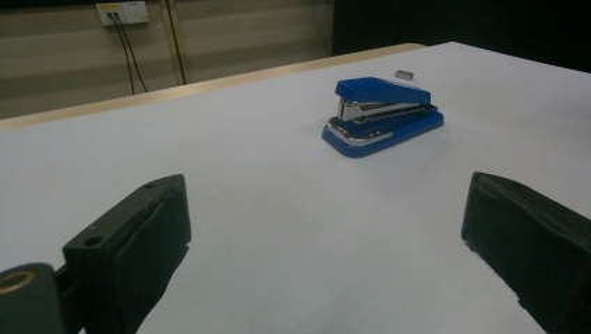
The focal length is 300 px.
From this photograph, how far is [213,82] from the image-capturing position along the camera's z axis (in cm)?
49.7

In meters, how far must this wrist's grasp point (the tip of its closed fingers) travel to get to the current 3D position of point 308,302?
0.09

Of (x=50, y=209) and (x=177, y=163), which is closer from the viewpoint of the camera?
(x=50, y=209)

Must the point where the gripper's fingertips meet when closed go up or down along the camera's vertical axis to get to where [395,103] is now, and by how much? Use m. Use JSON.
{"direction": "up", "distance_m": 0.070}

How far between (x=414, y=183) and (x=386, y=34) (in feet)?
3.76

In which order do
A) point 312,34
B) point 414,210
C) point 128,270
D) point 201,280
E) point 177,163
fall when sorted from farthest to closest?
point 312,34 > point 177,163 > point 414,210 > point 201,280 > point 128,270

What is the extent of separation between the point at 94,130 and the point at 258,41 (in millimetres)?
1372

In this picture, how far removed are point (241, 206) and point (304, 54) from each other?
165.8 cm

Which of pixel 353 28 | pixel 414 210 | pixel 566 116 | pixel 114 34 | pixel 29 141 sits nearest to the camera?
pixel 414 210

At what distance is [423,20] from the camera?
1059 mm

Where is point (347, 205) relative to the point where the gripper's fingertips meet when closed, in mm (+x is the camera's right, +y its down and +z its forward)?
(30, 21, 116)

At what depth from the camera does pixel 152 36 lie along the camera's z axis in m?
1.27

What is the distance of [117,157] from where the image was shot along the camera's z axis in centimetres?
27.8

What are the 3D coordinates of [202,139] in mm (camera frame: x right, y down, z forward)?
(-93, -28, 304)

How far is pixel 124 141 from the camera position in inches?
11.88

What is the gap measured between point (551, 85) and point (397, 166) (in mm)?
334

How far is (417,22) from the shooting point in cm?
108.1

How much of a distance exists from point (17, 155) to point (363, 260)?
0.32 m

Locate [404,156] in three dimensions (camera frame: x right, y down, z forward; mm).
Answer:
(102, -10, 282)

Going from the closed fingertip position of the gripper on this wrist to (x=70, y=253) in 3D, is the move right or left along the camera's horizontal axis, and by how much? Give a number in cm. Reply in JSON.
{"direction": "left", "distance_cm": 5.2}

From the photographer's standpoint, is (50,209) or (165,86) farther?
(165,86)

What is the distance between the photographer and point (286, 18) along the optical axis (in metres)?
1.57

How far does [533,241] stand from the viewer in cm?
6.7

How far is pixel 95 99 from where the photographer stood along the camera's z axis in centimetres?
121.6

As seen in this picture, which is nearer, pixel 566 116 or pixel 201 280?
pixel 201 280

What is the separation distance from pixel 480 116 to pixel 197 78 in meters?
1.37

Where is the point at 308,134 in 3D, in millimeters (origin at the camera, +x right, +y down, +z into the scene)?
(13, -34, 315)
